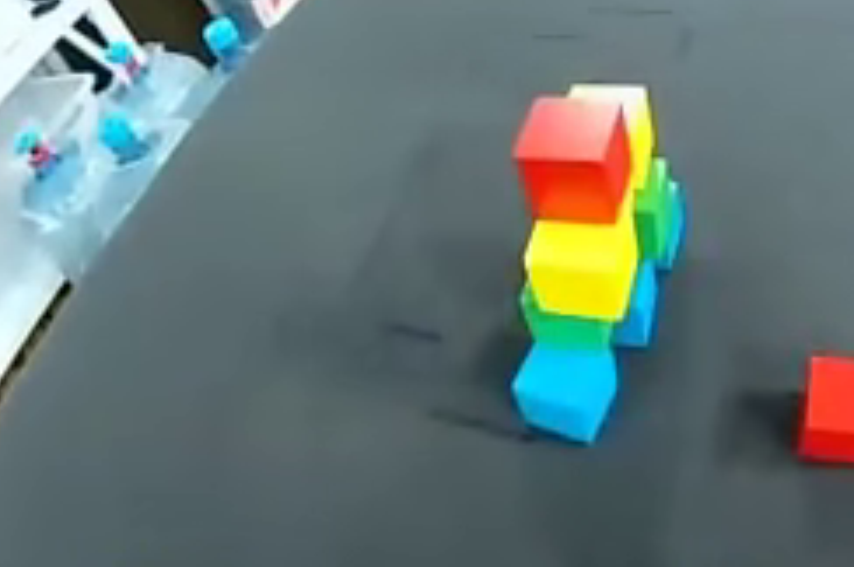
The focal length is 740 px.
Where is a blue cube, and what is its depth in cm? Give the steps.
Position in the image: (568, 386)
Endpoints: (512, 391), (613, 396)
Size in pixels = √((613 − 512)² + (396 − 391)²) = 101 px
Real size ≈ 4.0 cm
Distance = focal length × real size / size in pixels = 740 × 4.0 / 101 = 29.3 cm
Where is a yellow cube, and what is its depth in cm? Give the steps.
Position in the image: (582, 264)
Endpoints: (526, 272), (637, 256)
Size in pixels = √((637 − 526)² + (272 − 256)²) = 112 px
Real size ≈ 3.8 cm
Distance = focal length × real size / size in pixels = 740 × 3.8 / 112 = 25.1 cm
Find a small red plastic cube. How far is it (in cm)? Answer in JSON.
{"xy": [848, 393], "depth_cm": 23.5}
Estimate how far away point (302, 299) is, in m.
0.388
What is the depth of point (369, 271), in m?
0.382
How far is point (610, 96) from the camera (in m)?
0.271
